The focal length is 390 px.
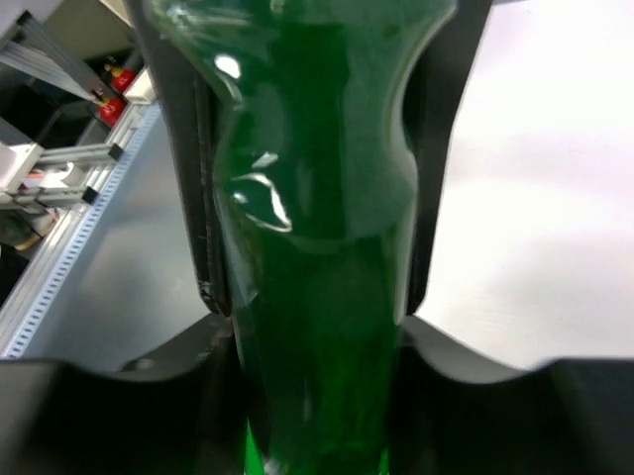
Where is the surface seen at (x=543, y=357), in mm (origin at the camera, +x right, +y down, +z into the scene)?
(199, 104, 344)

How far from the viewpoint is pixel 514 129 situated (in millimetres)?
471

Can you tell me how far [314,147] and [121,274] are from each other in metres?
0.635

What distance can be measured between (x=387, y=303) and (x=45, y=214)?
0.921 m

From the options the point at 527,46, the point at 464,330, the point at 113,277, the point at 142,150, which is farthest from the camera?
the point at 142,150

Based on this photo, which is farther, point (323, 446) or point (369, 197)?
point (323, 446)

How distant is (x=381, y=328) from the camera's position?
0.079 m

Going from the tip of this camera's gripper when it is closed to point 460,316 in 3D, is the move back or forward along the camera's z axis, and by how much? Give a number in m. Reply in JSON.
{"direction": "forward", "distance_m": 0.239}

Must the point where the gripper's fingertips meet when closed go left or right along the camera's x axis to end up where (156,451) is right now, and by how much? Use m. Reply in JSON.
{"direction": "left", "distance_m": 0.023}

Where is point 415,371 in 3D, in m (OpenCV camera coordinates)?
(0.019, 0.026, 0.076)

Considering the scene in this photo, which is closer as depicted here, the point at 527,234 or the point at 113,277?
the point at 527,234

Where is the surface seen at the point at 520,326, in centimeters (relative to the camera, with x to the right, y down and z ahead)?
(18.8, 8.0, 36.4)

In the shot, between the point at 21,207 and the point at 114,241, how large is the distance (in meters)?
0.309

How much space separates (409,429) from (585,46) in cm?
59.8

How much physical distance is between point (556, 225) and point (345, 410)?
0.396 m

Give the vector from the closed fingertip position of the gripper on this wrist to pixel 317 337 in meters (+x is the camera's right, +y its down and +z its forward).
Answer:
(0.001, -0.001, -0.075)

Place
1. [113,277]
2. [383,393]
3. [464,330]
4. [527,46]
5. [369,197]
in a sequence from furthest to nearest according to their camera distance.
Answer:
1. [113,277]
2. [527,46]
3. [464,330]
4. [383,393]
5. [369,197]

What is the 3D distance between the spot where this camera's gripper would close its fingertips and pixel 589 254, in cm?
34.3

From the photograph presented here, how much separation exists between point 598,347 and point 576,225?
0.124 meters

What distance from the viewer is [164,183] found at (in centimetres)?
68.4

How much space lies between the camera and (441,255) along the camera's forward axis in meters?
0.427

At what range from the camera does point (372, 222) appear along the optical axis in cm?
6.7

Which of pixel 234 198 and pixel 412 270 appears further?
pixel 412 270

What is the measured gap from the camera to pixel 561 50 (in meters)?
0.503

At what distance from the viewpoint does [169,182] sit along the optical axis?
0.679m

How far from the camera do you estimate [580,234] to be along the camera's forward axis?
38.4 centimetres

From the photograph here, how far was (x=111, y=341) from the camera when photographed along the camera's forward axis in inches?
21.54
